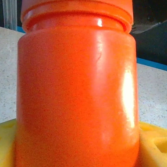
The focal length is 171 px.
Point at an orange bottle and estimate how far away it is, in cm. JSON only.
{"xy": [75, 92], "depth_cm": 5.3}
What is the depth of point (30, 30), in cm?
6.7
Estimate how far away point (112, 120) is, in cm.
5.5
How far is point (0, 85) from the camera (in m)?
0.40
